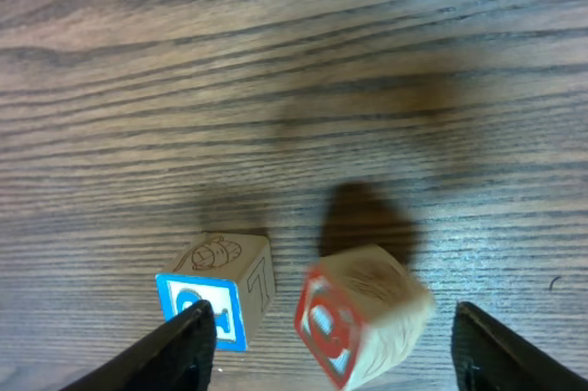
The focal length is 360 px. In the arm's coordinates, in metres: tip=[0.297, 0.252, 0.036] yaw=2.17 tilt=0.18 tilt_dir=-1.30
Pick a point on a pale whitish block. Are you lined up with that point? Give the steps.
Pale whitish block: pixel (219, 273)
Where the gripper would land: (341, 281)
Offset right in the picture ≈ -0.041 m
Offset up in the picture ≈ -0.003 m
Picture right, in the arm's axes = (cos(yaw), sin(yaw)) = (cos(2.17), sin(2.17)) = (-0.564, 0.826)
Picture up, in the arm's axes = (-sin(yaw), cos(yaw)) = (-0.826, -0.564)
Move = offset right × picture right + offset up × picture up = -0.041 × (-0.564, 0.826) + (-0.003) × (-0.826, -0.564) = (0.026, -0.032) m
Target = tip + move = (0.297, 0.252) + (0.026, -0.032) = (0.323, 0.220) m
Length of the move = √(0.026² + (-0.032)²) = 0.041 m
Lined up (within 0.02 m)? 0.041 ≥ 0.02, so no
